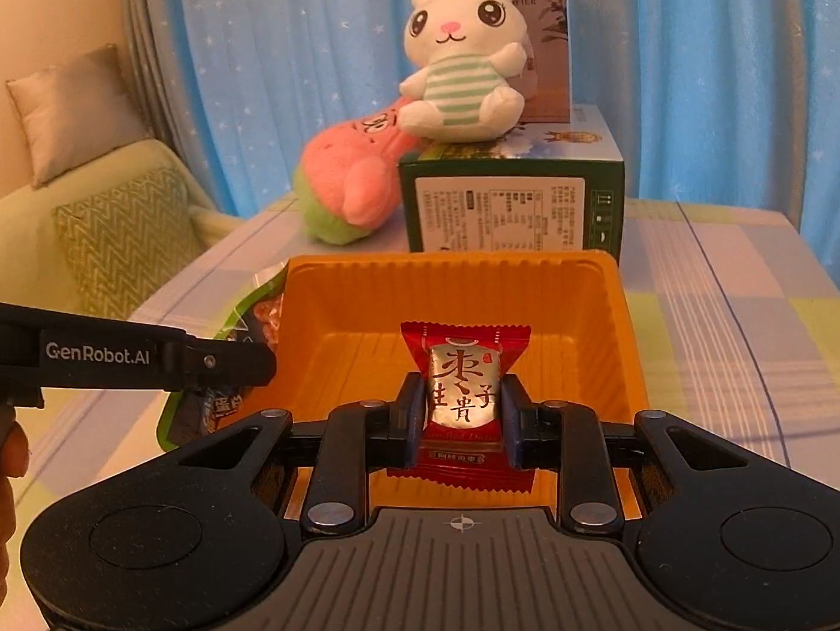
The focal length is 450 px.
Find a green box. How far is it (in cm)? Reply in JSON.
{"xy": [544, 188], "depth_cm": 37.8}
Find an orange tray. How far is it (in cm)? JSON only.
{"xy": [341, 350], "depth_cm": 36.9}
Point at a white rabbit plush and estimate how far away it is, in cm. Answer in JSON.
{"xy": [464, 39], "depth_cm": 36.5}
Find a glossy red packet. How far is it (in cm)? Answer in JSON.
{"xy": [461, 361], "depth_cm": 13.8}
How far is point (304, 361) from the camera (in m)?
0.35
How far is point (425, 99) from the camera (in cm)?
39.2
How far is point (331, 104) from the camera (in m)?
0.87
